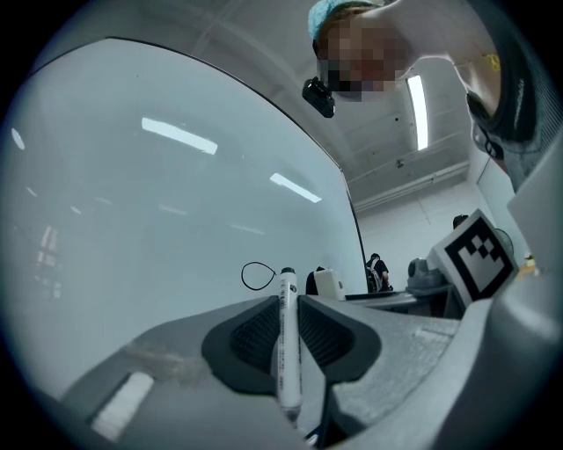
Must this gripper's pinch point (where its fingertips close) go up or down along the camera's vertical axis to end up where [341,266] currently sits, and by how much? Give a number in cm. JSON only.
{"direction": "down", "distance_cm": 5.6}

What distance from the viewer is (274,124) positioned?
0.295 m

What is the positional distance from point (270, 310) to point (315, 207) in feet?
0.844

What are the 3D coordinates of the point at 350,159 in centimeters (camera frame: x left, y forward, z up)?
(-131.9, 229.5, 130.7)

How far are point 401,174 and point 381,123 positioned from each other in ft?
4.143

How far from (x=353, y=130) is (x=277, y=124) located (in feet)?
7.855

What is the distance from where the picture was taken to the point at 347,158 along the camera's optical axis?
7.486 feet

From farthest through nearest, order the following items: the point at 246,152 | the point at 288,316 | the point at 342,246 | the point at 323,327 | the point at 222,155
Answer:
1. the point at 342,246
2. the point at 246,152
3. the point at 222,155
4. the point at 288,316
5. the point at 323,327

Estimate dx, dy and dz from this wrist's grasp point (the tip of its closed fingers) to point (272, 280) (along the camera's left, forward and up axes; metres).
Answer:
(0.024, 0.066, -0.023)

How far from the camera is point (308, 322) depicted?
0.084 m

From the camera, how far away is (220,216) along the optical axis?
0.484ft

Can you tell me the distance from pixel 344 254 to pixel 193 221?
14.48 inches

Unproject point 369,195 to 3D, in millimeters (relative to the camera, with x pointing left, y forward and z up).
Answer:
(-1993, 2747, 705)

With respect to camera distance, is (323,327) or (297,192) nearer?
(323,327)

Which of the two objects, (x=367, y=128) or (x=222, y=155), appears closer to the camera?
(x=222, y=155)

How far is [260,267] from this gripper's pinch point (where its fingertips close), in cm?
7.0

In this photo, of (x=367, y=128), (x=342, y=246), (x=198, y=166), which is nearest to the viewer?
(x=198, y=166)

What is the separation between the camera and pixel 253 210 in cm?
18.4

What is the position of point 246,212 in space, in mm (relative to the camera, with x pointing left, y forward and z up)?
(50, 175, 18)

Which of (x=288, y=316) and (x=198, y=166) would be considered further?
(x=198, y=166)

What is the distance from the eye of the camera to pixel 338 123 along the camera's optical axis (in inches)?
69.83

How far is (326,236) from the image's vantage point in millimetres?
309

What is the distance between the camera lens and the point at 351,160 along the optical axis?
2.302 meters

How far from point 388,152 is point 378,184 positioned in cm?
72.9

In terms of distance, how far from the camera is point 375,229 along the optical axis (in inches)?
100.82

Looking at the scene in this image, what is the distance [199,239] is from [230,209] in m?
0.053

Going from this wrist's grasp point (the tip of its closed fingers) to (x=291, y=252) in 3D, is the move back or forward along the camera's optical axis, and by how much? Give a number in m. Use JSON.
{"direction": "forward", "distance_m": 0.105}
